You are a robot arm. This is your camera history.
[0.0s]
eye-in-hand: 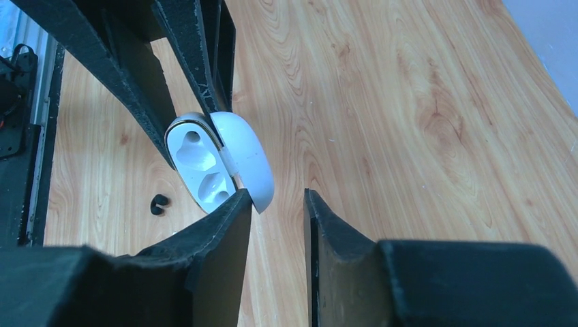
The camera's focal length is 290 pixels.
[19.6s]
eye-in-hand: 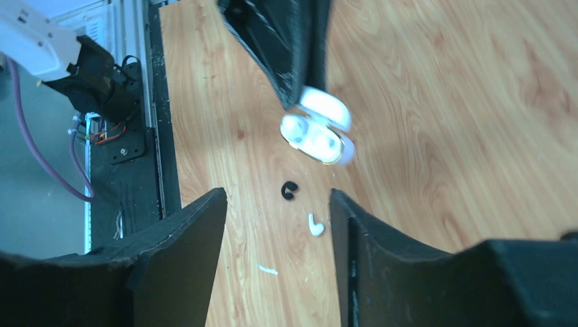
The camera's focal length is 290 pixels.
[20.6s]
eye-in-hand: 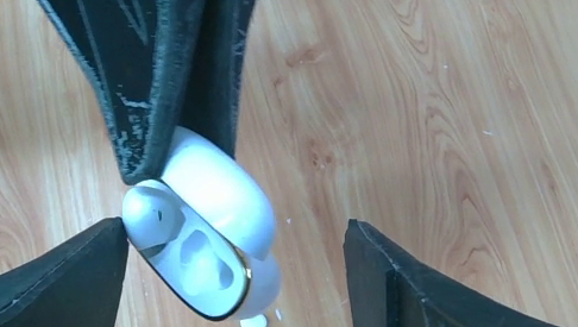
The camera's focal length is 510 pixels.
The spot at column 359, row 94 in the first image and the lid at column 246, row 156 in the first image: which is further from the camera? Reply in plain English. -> In terms of distance to the camera, between the spot at column 359, row 94 in the first image and the lid at column 246, row 156 in the first image the larger belongs to the spot at column 359, row 94 in the first image.
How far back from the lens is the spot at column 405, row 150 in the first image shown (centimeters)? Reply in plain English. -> The camera sees the spot at column 405, row 150 in the first image shown at a depth of 37.0 centimetres.
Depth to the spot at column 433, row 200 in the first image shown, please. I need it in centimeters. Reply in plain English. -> From where the picture was taken, the spot at column 433, row 200 in the first image shown is about 34.4 centimetres away.
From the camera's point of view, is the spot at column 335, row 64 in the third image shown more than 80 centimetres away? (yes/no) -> no
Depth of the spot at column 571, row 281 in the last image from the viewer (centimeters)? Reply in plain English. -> The depth at the spot at column 571, row 281 in the last image is 39.1 centimetres.
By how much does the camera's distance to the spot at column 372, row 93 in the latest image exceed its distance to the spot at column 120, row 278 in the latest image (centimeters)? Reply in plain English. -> From the camera, the spot at column 372, row 93 in the latest image is more distant than the spot at column 120, row 278 in the latest image by 28.7 centimetres.
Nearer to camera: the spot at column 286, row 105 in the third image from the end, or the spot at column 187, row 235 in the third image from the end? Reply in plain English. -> When the spot at column 286, row 105 in the third image from the end and the spot at column 187, row 235 in the third image from the end are compared by distance to the camera, the closer is the spot at column 187, row 235 in the third image from the end.
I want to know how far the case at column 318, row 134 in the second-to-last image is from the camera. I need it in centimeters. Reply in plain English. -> In camera coordinates, the case at column 318, row 134 in the second-to-last image has a depth of 19.4 centimetres.
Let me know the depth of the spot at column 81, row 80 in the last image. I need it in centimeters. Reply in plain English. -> As far as I can tell, the spot at column 81, row 80 in the last image is 42.2 centimetres from the camera.
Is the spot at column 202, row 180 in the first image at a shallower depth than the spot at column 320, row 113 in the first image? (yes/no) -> yes
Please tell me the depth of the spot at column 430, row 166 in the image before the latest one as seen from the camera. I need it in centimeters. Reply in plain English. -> The spot at column 430, row 166 in the image before the latest one sits 40.3 centimetres from the camera.
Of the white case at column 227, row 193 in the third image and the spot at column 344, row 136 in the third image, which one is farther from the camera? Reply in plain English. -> Ranking the spot at column 344, row 136 in the third image and the white case at column 227, row 193 in the third image by depth, the farther comes out as the spot at column 344, row 136 in the third image.
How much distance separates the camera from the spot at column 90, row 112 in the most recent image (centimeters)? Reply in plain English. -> The distance between the lens and the spot at column 90, row 112 in the most recent image is 41.5 centimetres.
